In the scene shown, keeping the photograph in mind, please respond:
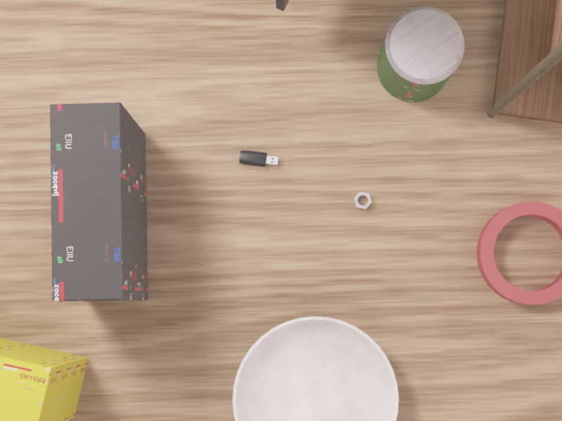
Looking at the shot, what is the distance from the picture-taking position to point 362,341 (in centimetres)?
118.8

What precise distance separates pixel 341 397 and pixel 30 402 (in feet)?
1.090

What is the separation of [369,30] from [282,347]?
1.097 feet

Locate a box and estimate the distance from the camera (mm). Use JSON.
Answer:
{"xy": [97, 203], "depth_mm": 1034}

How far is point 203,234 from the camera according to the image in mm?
1227

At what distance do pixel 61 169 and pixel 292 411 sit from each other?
0.353m

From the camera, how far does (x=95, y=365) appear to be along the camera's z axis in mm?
1217

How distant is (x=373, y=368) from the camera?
1196 millimetres

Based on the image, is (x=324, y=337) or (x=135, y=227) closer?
(x=135, y=227)

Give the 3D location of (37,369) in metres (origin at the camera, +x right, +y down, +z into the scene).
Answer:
(-0.204, 0.134, 1.021)

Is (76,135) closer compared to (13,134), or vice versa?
(76,135)

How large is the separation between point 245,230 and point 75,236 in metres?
0.239

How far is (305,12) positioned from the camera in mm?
1244

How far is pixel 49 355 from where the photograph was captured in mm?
1140

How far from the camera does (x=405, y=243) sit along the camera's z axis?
48.27 inches

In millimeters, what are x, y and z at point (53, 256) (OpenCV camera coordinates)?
(-193, 39, 1031)

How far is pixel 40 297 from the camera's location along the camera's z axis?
1.222 meters

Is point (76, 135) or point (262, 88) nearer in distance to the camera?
point (76, 135)

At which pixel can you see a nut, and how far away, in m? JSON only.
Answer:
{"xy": [367, 196], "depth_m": 1.221}
